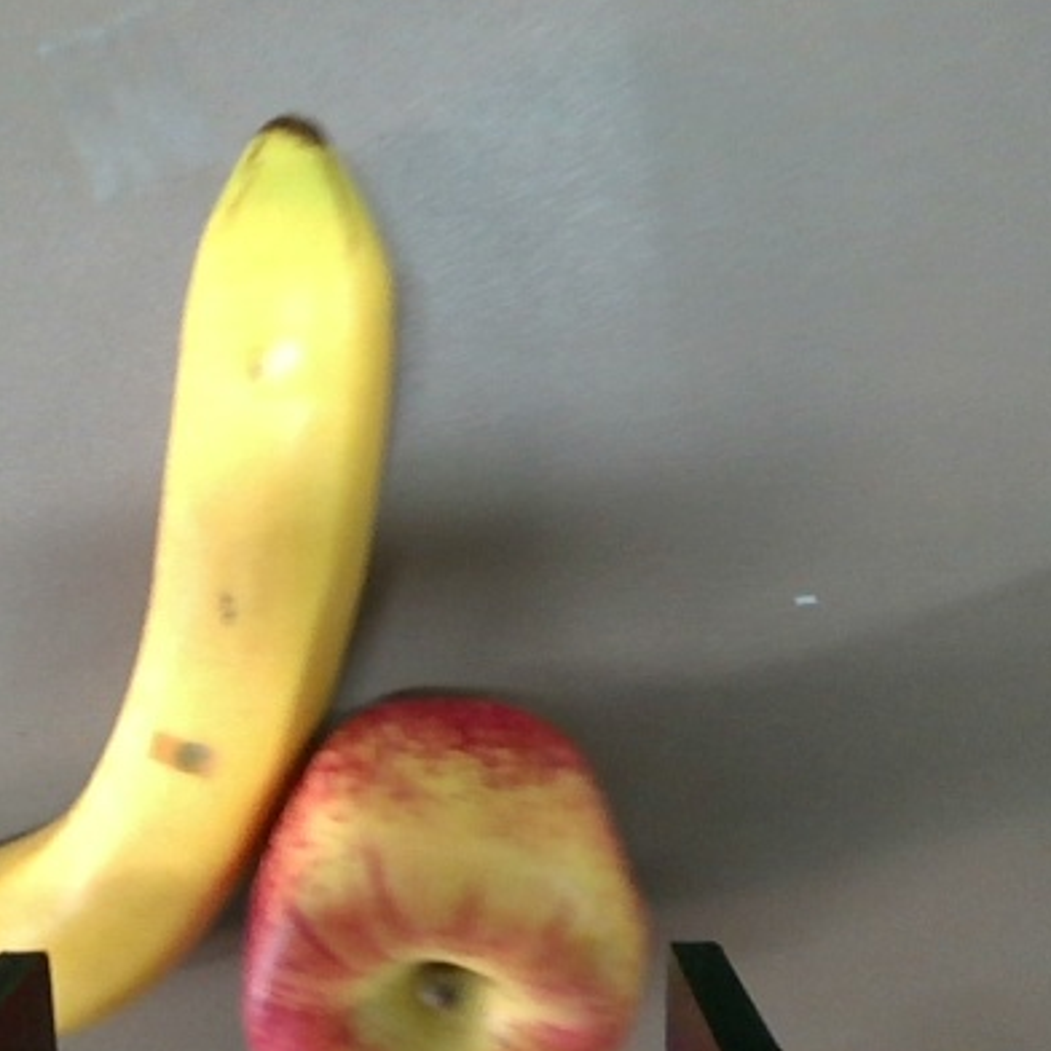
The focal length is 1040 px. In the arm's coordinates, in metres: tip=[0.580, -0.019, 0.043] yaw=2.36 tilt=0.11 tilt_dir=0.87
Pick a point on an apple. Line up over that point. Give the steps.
Apple: pixel (443, 929)
Spot straight below the gripper: (366, 970)
Offset right in the picture ≈ 0.012 m
Offset up in the picture ≈ 0.012 m
Picture right, in the arm's axes = (cos(yaw), sin(yaw)) = (cos(2.36), sin(2.36)) = (-0.710, 0.704)
Picture up, in the arm's axes = (-sin(yaw), cos(yaw)) = (-0.704, -0.710)
Move = offset right × picture right + offset up × picture up = 0.012 × (-0.710, 0.704) + 0.012 × (-0.704, -0.710) = (-0.017, 0.000) m
Goal = tip + move = (0.580, -0.019) + (-0.017, 0.000) = (0.563, -0.019) m
Distance to move = √((-0.017)² + 0.000²) = 0.017 m
Lined up to begin with (within 0.02 m)? 0.017 < 0.02, so yes
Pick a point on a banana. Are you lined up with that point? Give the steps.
Banana: pixel (210, 647)
Spot straight below the gripper: (366, 970)
Offset right in the picture ≈ -0.025 m
Offset up in the picture ≈ 0.048 m
Picture right, in the arm's axes = (cos(yaw), sin(yaw)) = (cos(2.36), sin(2.36)) = (-0.710, 0.704)
Picture up, in the arm's axes = (-sin(yaw), cos(yaw)) = (-0.704, -0.710)
Move = offset right × picture right + offset up × picture up = -0.025 × (-0.710, 0.704) + 0.048 × (-0.704, -0.710) = (-0.016, -0.052) m
Goal = tip + move = (0.580, -0.019) + (-0.016, -0.052) = (0.564, -0.071) m
Distance to move = √((-0.016)² + (-0.052)²) = 0.054 m
Lined up (within 0.02 m)? 0.054 ≥ 0.02, so no
